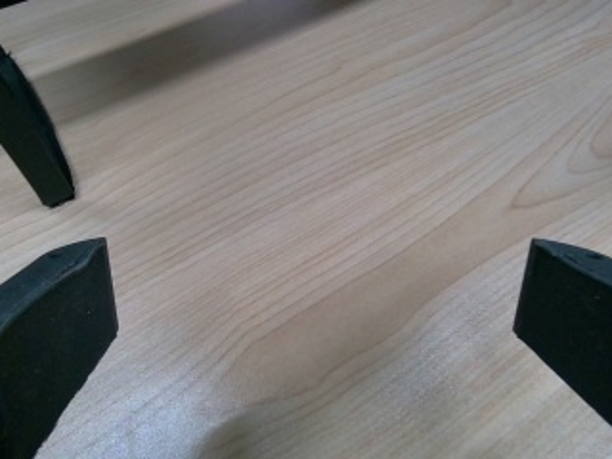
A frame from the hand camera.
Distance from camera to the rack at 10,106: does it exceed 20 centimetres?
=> Nope.
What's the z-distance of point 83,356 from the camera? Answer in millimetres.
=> 74 millimetres.
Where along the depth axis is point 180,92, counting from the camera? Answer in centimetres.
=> 21.4 centimetres.
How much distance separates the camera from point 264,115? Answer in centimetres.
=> 19.5 centimetres.
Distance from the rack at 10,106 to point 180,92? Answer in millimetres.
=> 94 millimetres.
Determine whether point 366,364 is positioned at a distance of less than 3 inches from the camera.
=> Nope.
